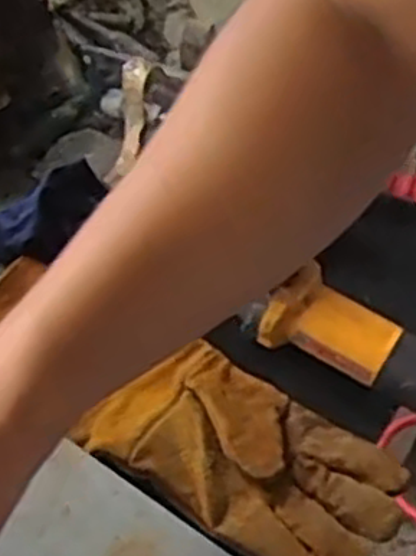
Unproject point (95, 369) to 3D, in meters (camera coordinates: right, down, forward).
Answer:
(-0.044, 0.035, 0.344)

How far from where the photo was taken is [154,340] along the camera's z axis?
363mm

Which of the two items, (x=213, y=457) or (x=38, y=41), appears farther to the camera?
(x=38, y=41)

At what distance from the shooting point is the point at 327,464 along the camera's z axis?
0.735 m

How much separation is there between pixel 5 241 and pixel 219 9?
5.349 feet

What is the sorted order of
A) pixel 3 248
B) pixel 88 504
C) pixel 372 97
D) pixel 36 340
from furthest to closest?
pixel 3 248 > pixel 88 504 > pixel 372 97 > pixel 36 340

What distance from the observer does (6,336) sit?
338 millimetres

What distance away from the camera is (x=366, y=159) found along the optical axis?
38.3cm

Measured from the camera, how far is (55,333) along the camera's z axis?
1.087ft

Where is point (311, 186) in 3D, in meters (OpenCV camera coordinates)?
(0.041, -0.037, 0.376)

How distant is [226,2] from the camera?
92.28 inches

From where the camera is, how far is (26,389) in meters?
0.322

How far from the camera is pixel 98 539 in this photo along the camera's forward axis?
0.523 meters

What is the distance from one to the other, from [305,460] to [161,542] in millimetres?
236

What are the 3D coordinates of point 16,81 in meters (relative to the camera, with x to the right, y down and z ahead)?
(-0.384, -0.395, 1.772)

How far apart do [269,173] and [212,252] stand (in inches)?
1.53

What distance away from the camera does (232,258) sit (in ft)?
1.221

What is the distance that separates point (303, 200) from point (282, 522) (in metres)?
0.390

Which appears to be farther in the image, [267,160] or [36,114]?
[36,114]

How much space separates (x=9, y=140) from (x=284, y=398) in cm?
102.3

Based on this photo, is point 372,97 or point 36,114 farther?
point 36,114

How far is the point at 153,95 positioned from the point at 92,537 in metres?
0.572

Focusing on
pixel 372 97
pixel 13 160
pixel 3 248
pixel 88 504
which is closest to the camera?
pixel 372 97
